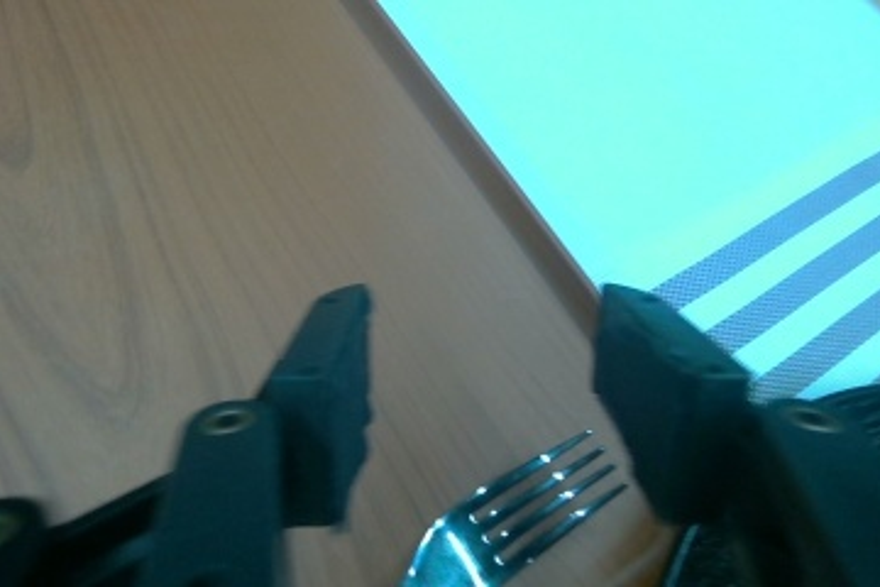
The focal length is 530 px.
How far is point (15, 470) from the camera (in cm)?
15.2
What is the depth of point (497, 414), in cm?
17.2
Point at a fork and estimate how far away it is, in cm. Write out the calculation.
Pixel: (465, 556)
Edges: (481, 486), (535, 559)
Apparent size = sqrt((535 - 481)^2 + (559 - 486)^2) = 91 px
Real size ≈ 2.5 cm
Depth = focal length * real size / apparent size = 530 * 2.5 / 91 = 14.6 cm
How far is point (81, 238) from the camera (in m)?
0.18
